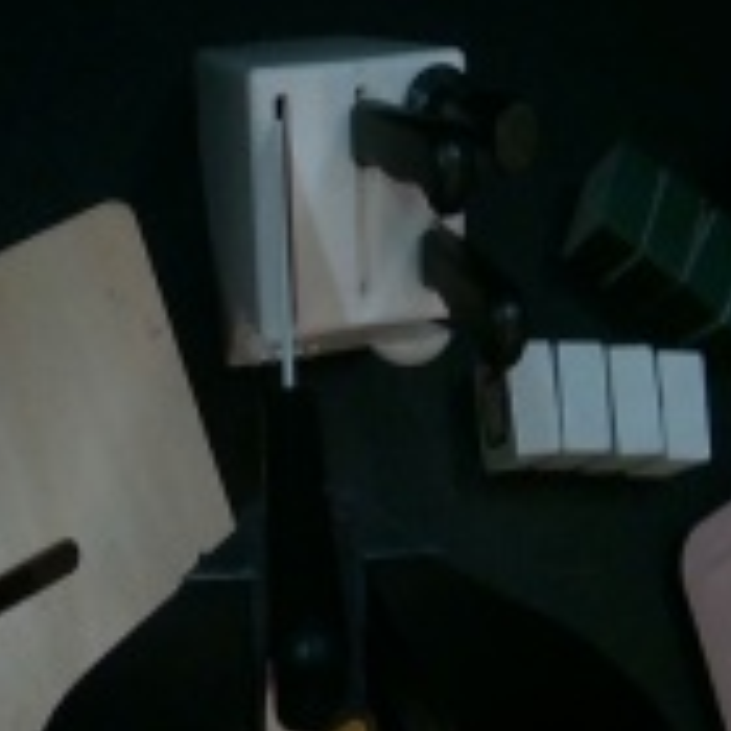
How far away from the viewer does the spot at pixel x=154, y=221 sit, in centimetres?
It's about 36.0 centimetres away.
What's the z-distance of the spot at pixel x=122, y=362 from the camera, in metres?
About 0.239 metres.
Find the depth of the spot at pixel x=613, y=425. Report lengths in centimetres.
Somewhere near 35.7 centimetres.
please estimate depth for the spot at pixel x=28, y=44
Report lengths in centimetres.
36.1 centimetres or so.
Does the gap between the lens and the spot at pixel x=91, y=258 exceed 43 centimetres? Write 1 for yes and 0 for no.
0
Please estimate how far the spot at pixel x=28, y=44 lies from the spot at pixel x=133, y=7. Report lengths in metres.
Best guess: 0.049 metres.
